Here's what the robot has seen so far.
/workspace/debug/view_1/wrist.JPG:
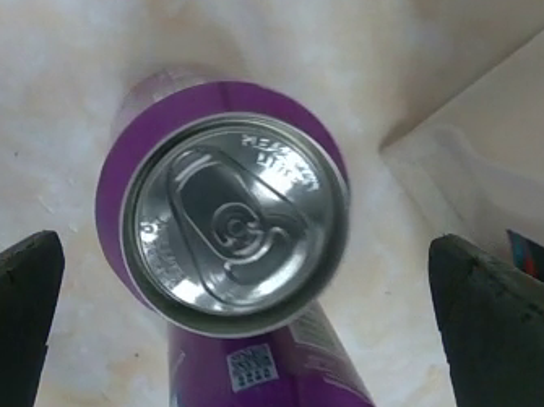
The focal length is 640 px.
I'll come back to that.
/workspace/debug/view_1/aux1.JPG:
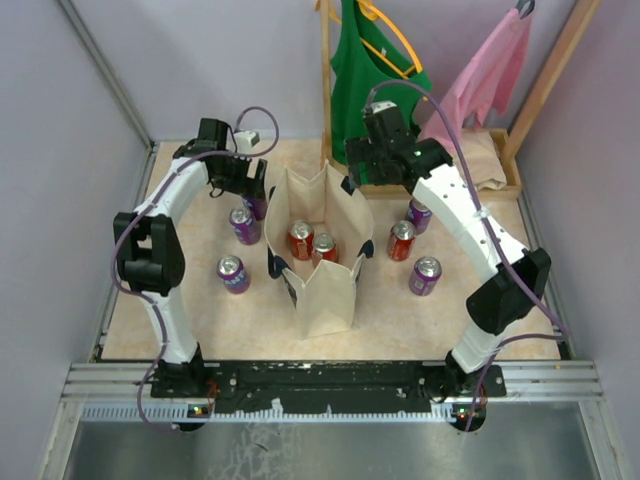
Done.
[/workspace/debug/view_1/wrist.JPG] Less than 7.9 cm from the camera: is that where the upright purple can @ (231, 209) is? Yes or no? No.
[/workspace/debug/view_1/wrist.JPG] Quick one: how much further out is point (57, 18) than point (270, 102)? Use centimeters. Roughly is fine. Approximately 8 cm.
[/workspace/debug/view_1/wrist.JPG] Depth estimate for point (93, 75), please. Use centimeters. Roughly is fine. Approximately 24 cm.
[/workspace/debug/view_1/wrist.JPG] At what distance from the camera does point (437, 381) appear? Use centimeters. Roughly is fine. Approximately 31 cm.
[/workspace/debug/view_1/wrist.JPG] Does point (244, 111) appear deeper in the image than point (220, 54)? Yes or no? No.
